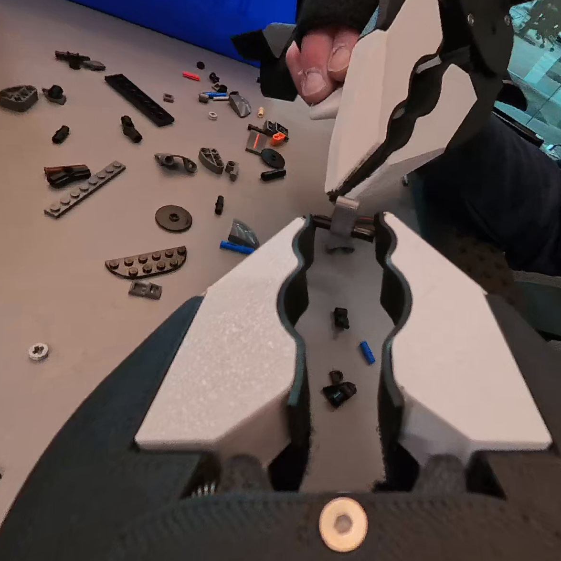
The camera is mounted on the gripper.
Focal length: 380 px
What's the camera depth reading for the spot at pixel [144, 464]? 66 millimeters
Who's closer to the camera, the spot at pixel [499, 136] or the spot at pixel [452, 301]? The spot at pixel [452, 301]
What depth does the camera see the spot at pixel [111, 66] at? 364 millimeters
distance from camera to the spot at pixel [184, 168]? 321 millimeters
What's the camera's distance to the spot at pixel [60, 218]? 263 millimeters
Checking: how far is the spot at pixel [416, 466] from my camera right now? 230 millimeters
